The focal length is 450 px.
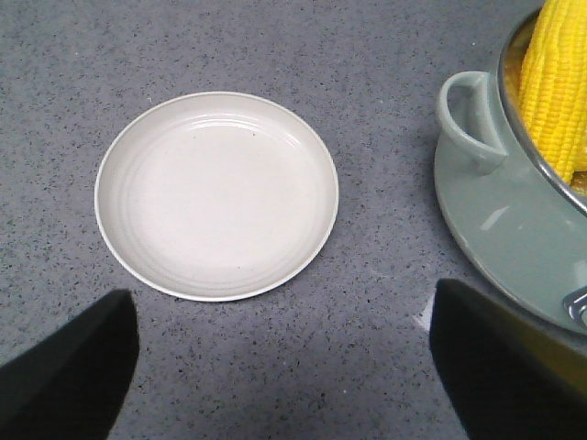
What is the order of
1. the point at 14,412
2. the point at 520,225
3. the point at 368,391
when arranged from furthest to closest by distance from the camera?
the point at 368,391, the point at 520,225, the point at 14,412

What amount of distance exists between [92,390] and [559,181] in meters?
0.27

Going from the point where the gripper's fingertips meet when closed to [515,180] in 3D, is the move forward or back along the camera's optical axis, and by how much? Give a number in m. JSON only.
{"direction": "forward", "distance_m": 0.170}

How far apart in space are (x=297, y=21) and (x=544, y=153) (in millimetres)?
310

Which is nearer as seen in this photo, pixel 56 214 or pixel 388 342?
pixel 388 342

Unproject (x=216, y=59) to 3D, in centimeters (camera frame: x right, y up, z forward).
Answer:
(-6.9, 14.8, 47.6)

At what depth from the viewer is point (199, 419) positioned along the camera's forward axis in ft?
1.03

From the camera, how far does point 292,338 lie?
1.128ft

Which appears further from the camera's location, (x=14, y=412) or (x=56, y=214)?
(x=56, y=214)

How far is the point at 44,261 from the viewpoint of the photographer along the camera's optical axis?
14.11 inches

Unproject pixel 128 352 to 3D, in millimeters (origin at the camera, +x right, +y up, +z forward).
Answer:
(-38, -37, 113)

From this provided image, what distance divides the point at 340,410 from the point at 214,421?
3.46 inches

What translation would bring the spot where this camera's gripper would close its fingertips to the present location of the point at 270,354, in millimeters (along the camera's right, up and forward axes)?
(-10, -82, 217)

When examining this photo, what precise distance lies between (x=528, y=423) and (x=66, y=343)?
8.6 centimetres

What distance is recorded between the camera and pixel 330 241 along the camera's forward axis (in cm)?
38.5

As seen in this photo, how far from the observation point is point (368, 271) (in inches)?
14.80

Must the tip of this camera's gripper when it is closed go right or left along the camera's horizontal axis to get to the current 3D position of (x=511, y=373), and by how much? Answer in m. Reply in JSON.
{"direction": "right", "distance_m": 0.042}

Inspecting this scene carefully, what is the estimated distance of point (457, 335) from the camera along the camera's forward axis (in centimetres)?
10.7

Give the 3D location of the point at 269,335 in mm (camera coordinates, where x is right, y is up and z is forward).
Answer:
(-11, -100, 344)

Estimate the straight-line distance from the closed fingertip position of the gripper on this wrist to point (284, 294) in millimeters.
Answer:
242

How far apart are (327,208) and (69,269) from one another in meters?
0.21

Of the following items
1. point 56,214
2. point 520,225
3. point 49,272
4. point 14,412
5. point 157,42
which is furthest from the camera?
point 157,42

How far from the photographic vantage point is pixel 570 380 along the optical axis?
0.241 feet

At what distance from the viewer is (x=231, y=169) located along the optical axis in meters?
0.40

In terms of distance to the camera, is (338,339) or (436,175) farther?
(436,175)

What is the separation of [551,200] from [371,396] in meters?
0.18

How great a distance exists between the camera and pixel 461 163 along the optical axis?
1.115 ft
